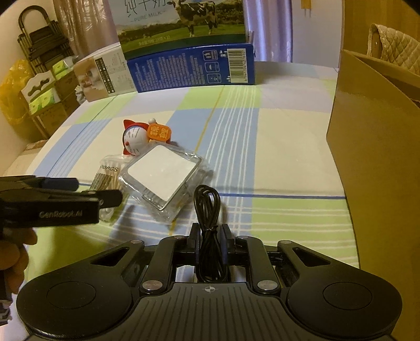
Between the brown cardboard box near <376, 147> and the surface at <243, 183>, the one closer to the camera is the brown cardboard box near <376, 147>.
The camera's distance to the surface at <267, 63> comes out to 0.457 m.
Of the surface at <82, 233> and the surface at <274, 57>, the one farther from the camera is the surface at <274, 57>.
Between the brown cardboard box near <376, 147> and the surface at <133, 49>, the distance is 0.461 m.
